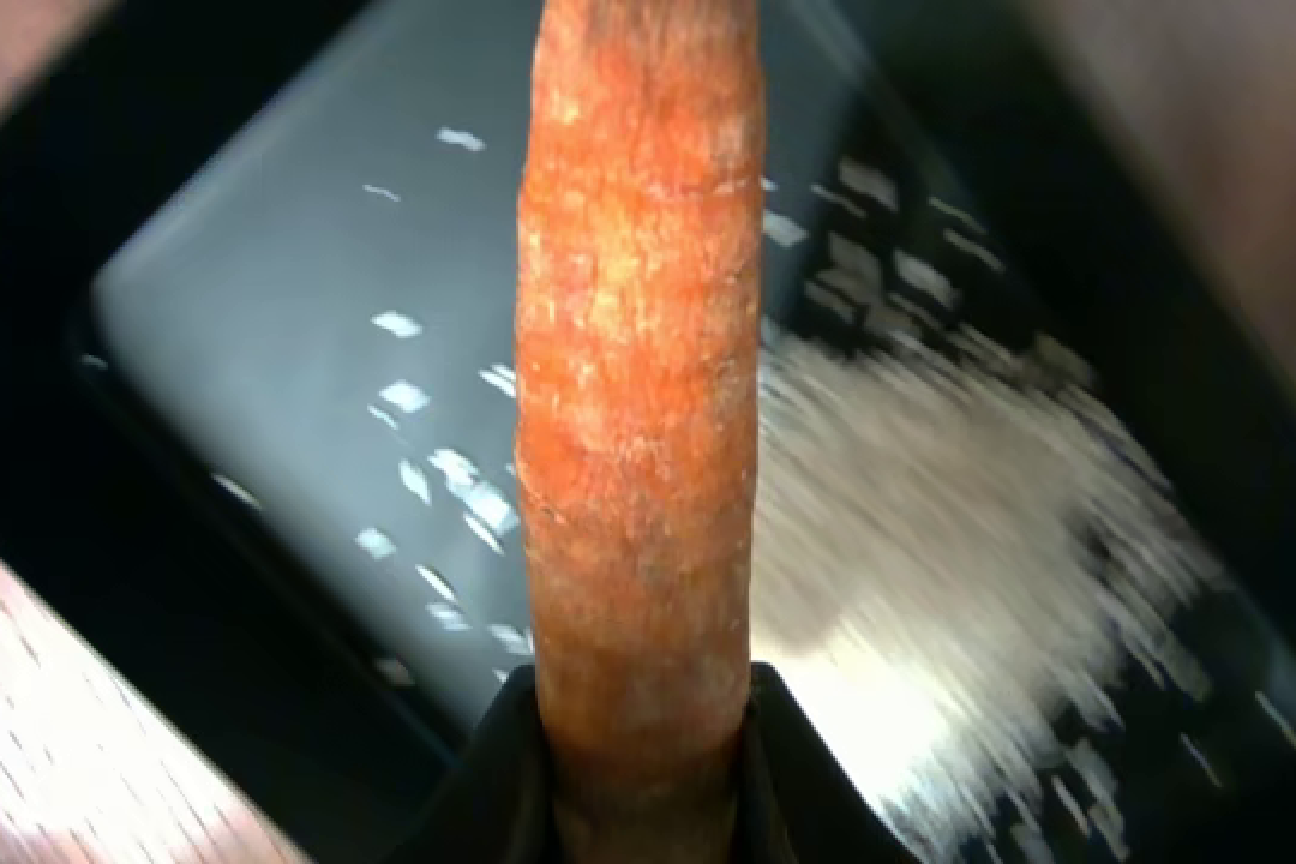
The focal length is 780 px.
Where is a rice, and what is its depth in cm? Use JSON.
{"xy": [949, 622], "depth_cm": 17.1}
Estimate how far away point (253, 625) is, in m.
0.171
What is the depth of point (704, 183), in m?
0.061
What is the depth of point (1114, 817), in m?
0.180
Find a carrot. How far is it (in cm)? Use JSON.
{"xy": [639, 193], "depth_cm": 6.0}
